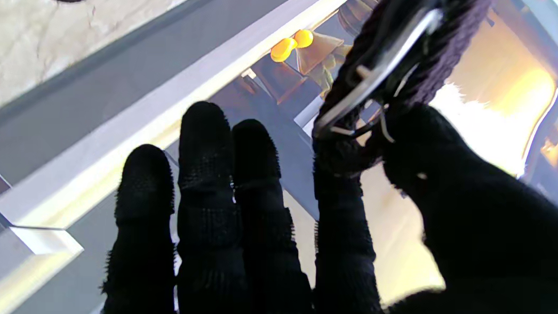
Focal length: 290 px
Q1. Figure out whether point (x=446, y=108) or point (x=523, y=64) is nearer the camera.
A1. point (x=446, y=108)

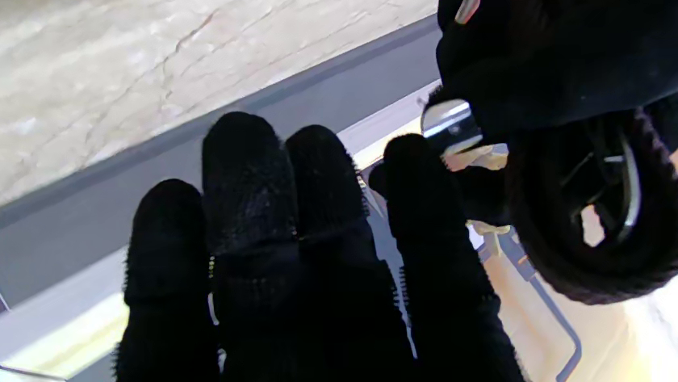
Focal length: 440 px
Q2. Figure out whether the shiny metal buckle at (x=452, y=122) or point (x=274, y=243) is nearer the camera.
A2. point (x=274, y=243)

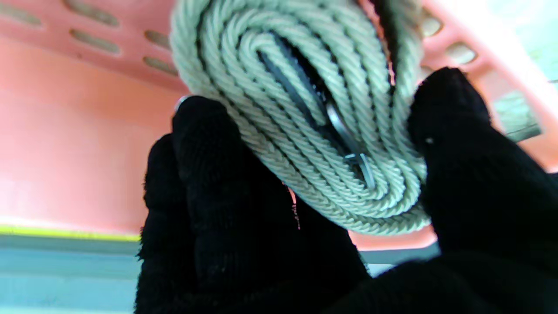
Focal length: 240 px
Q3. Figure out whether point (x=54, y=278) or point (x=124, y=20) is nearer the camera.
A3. point (x=124, y=20)

